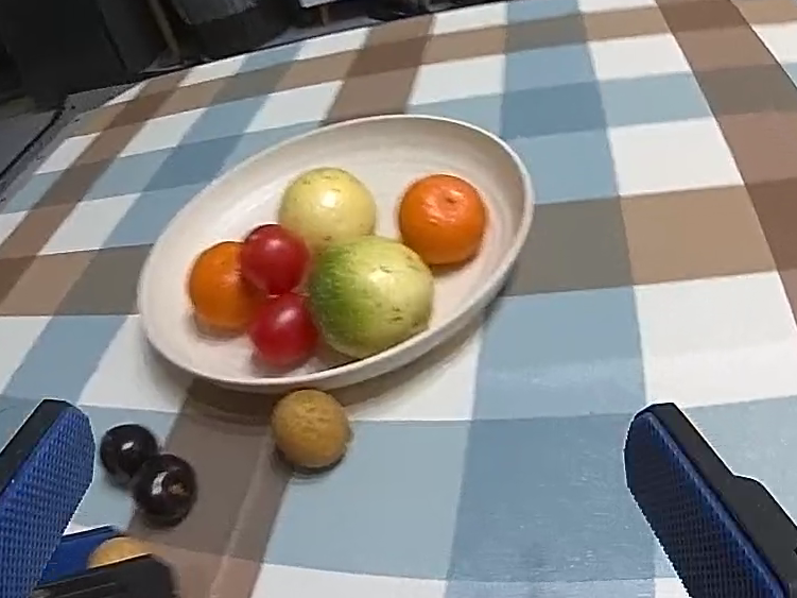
Q: Which of the green fruit at (367, 291) or the yellow-green round fruit at (308, 421) has the larger y coordinate if y increases downward in the image?
A: The yellow-green round fruit.
Q: With y pointing up, when moving the mouse from the yellow-green round fruit at (308, 421) to the green fruit at (367, 291), is the vertical offset negative or positive?
A: Positive.
Q: Where should a robot be, right or left of the red tomato at (273, 257), to pull it away from the side edge of the picture it's nearest?
A: Right.
Q: To drag the red tomato at (273, 257) toward the middle of the image, which side of it do you hold, left or right?
A: Right.
